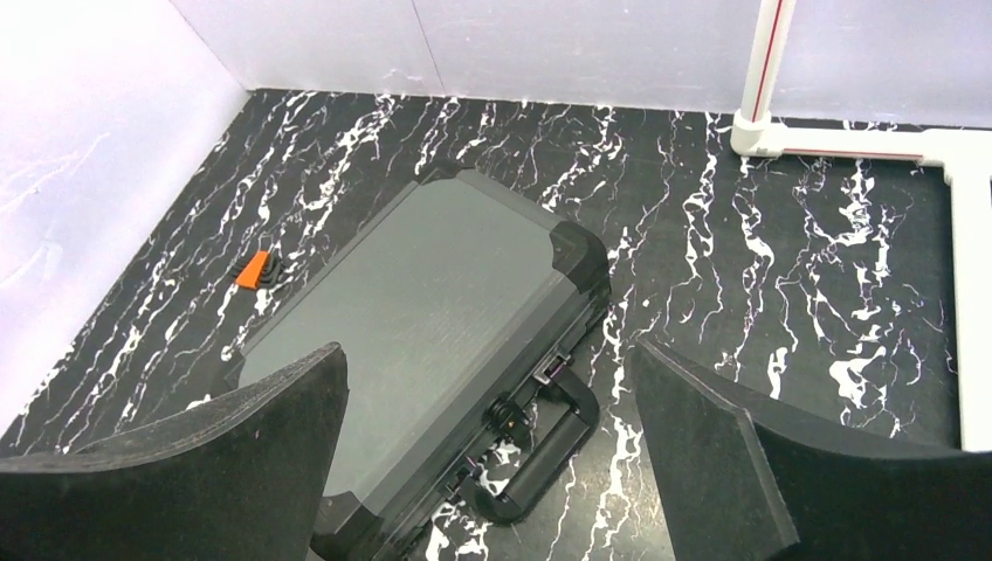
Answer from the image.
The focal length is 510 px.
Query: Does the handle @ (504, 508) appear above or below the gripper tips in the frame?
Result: In the frame, the handle @ (504, 508) is below the gripper tips.
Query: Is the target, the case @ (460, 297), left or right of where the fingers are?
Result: My answer: left.
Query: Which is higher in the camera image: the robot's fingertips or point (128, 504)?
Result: In the camera image, the robot's fingertips appear higher than point (128, 504).
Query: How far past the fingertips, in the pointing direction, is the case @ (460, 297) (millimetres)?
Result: Looks like 182 millimetres.
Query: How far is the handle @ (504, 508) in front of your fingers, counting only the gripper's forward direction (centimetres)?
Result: About 4.3 centimetres, forward only.
